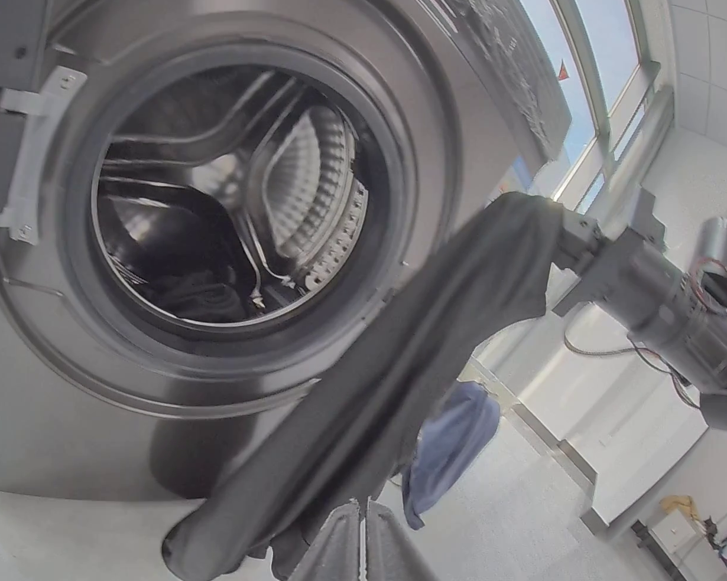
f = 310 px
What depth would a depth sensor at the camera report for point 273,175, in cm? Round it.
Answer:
51 centimeters
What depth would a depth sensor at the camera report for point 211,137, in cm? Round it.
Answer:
43 centimeters
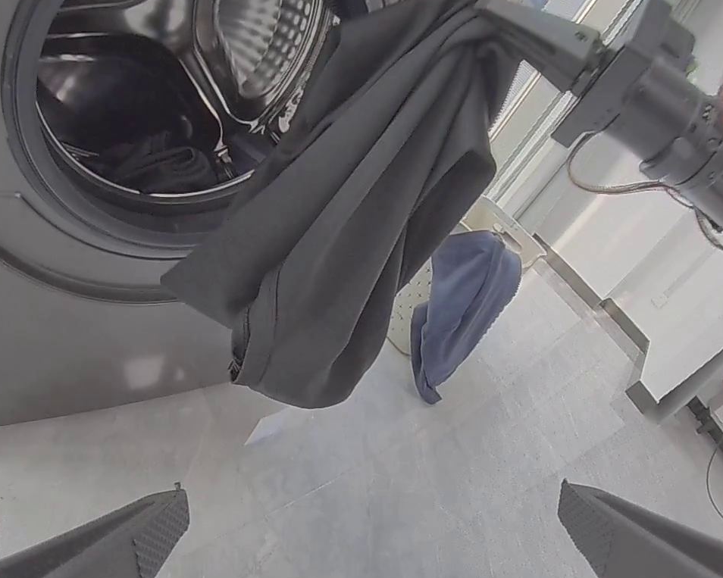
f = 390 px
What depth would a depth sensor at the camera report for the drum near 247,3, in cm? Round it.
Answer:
47 centimeters
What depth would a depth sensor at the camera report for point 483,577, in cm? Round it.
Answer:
55 centimeters
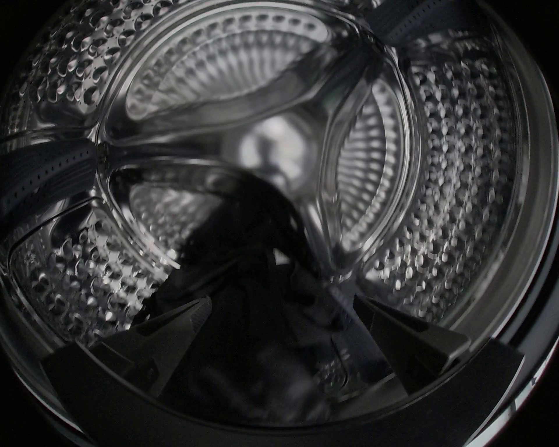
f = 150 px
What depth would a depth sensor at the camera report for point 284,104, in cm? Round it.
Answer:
13 centimeters
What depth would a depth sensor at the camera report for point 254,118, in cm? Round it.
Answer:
13 centimeters
